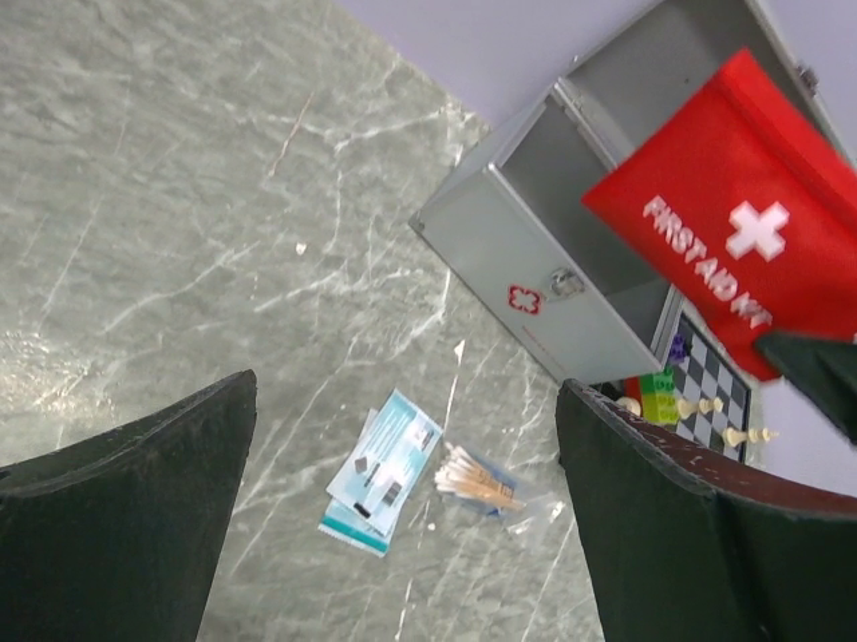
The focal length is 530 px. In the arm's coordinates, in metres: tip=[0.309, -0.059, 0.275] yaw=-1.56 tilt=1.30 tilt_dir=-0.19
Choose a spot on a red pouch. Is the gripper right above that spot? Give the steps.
Red pouch: at (737, 199)
Where the gripper would land: (187, 457)
Offset right in the picture ≈ 0.242 m
Offset up in the picture ≈ 0.156 m
Picture right, in the arm's axes = (cos(yaw), sin(yaw)) = (cos(-1.56), sin(-1.56)) = (0.011, -1.000)
Picture up, in the arm's axes = (-sin(yaw), cos(yaw)) = (1.000, 0.011)
Move = offset right * picture right + offset up * picture up = 0.242 * (0.011, -1.000) + 0.156 * (1.000, 0.011) = (0.159, -0.240) m
New position = tip + move = (0.309, -0.059) + (0.159, -0.240) = (0.468, -0.299) m
Distance to move = sqrt(0.159^2 + (-0.240)^2) = 0.288 m
Lined up (within 0.02 m)? 0.288 >= 0.02, so no
